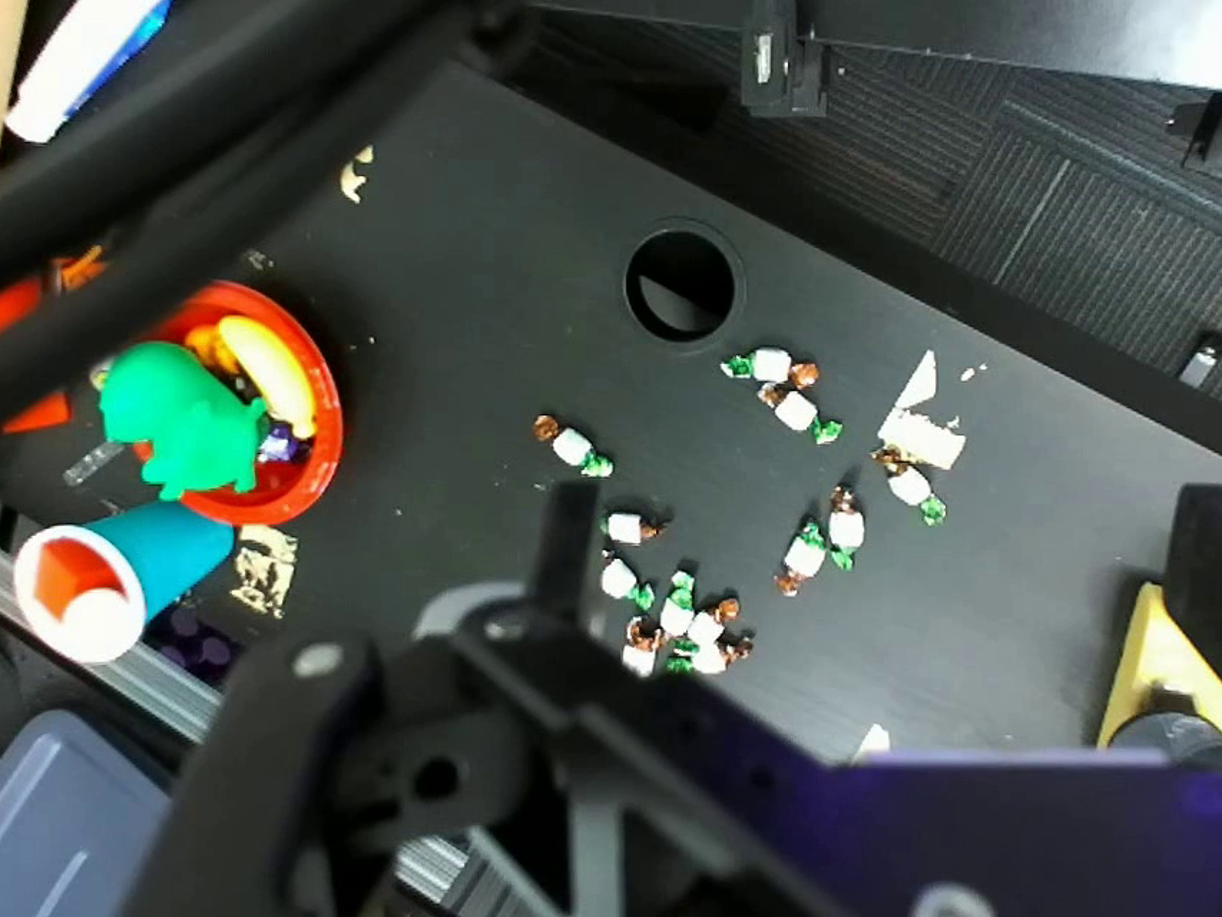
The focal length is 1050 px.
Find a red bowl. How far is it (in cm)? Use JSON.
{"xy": [292, 482], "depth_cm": 73.5}
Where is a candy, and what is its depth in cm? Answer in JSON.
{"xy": [559, 434], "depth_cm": 72.1}
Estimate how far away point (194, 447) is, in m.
0.673
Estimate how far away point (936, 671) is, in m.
0.708
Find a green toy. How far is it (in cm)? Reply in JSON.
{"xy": [171, 406], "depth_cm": 66.9}
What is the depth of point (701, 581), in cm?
73.1
